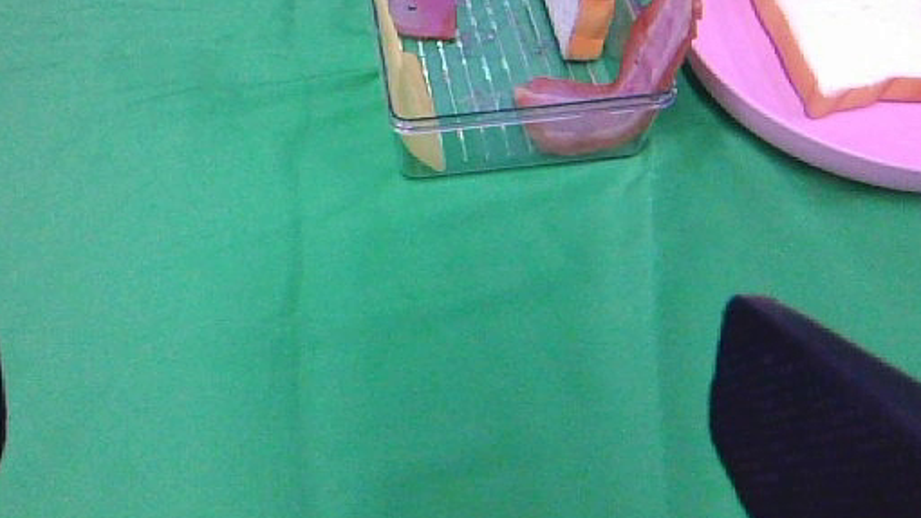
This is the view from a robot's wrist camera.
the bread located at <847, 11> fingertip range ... 440 mm
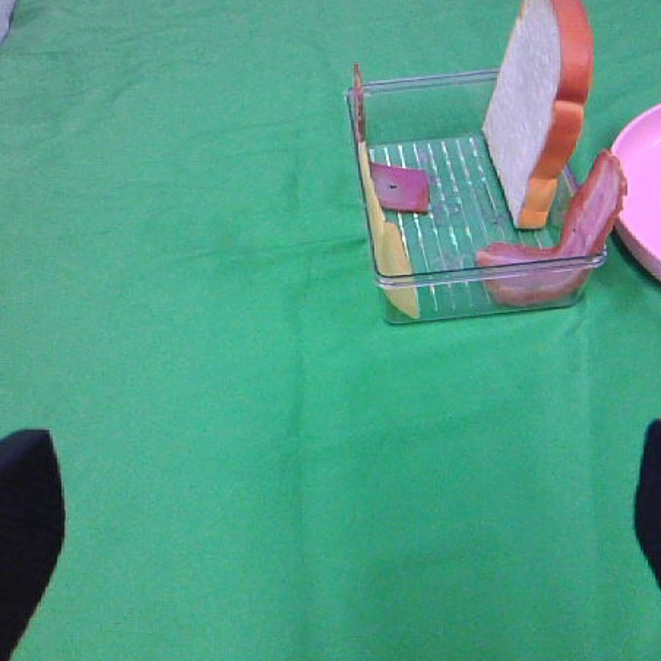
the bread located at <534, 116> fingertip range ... 371 mm
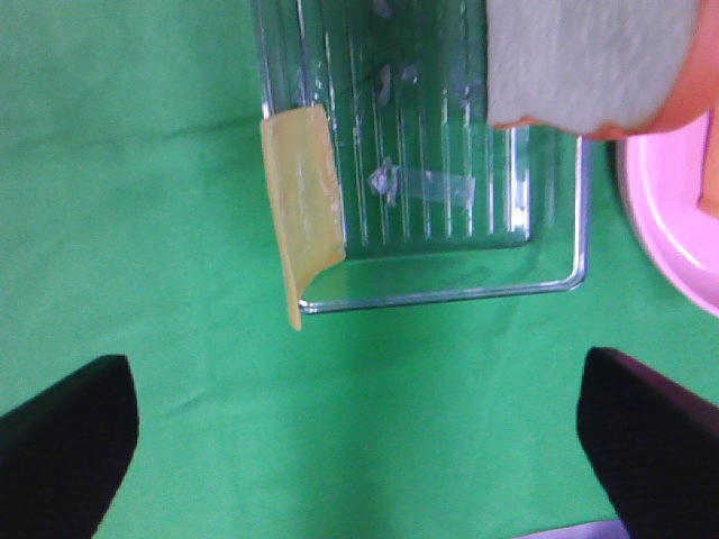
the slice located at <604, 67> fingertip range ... 131 mm
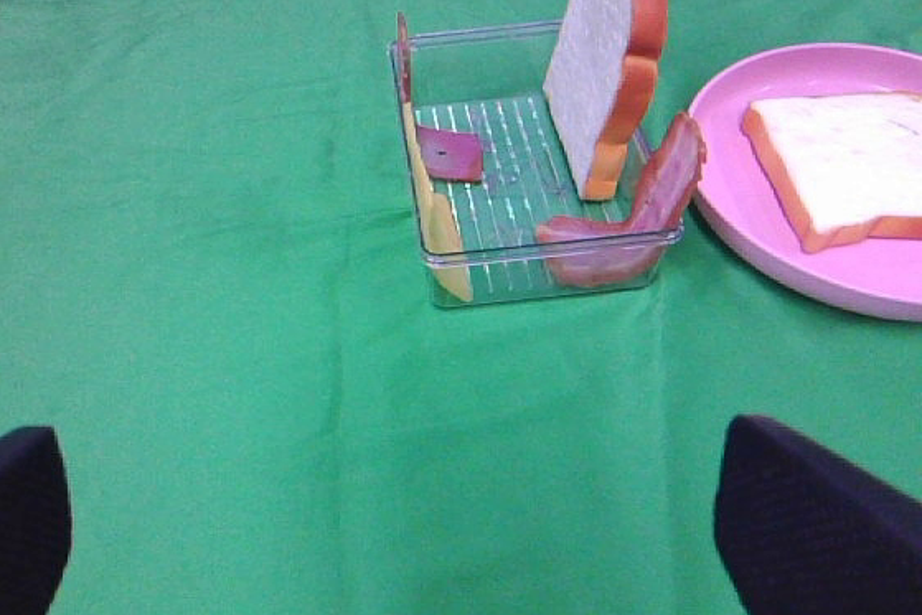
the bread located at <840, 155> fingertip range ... 441 mm
